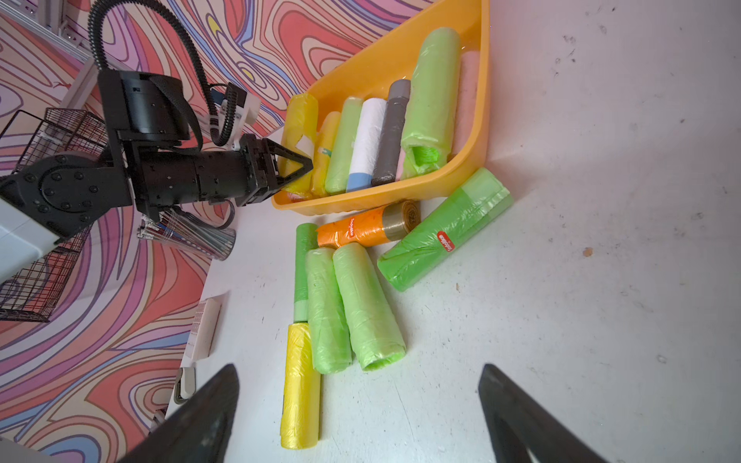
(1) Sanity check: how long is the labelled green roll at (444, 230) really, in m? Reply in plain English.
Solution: Measured end to end, the labelled green roll at (444, 230) is approximately 0.142 m.
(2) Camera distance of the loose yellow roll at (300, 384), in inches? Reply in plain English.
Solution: The z-distance from the camera to the loose yellow roll at (300, 384) is 12.9 in.
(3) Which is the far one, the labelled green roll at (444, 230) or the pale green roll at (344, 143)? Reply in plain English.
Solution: When the labelled green roll at (444, 230) and the pale green roll at (344, 143) are compared by camera distance, the farther is the pale green roll.
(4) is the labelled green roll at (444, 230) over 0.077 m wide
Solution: no
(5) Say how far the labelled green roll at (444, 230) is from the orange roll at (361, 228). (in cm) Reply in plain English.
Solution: As the crow flies, the labelled green roll at (444, 230) to the orange roll at (361, 228) is 11.2 cm.
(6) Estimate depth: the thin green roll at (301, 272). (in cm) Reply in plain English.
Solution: The thin green roll at (301, 272) lies at roughly 39.5 cm from the camera.
